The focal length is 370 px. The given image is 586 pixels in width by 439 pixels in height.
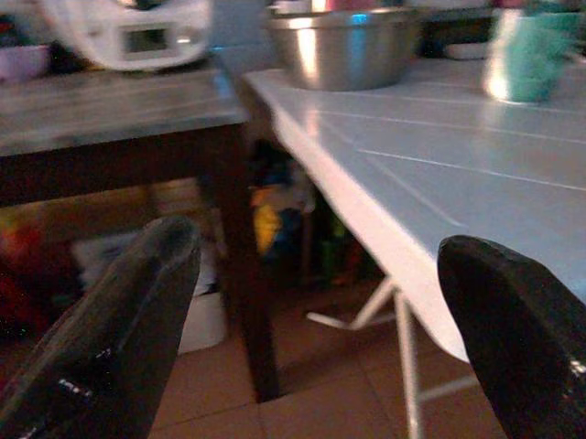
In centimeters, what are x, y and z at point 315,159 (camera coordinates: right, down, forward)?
(1.8, -5.5, 35.0)

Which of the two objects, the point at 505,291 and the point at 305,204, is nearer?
the point at 505,291

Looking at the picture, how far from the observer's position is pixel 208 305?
37.42 inches

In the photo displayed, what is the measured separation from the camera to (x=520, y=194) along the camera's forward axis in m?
0.237

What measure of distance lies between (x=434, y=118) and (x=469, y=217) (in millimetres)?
187

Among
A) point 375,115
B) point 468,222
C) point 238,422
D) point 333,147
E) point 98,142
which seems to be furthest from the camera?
point 238,422

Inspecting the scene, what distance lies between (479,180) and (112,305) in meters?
0.253

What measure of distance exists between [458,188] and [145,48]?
0.757 metres

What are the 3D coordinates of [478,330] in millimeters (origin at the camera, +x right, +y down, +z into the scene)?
(41, 25, 82)

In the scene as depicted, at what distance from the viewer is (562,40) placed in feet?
1.224

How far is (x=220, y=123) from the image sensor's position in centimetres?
50.3

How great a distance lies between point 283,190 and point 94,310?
0.854 metres

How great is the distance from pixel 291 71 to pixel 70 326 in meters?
0.556

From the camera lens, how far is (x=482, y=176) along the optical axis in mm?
260

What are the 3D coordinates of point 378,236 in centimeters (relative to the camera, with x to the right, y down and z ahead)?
(5.3, 1.2, 24.0)

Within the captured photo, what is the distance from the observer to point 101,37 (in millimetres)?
769

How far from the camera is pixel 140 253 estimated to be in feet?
0.246

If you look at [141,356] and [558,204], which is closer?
[141,356]

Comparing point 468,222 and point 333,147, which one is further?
point 333,147

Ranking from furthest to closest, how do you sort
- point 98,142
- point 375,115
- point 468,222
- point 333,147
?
1. point 98,142
2. point 375,115
3. point 333,147
4. point 468,222

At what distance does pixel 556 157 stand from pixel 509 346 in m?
0.266

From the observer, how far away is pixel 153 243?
0.260 feet

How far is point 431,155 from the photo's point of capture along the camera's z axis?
29.7cm
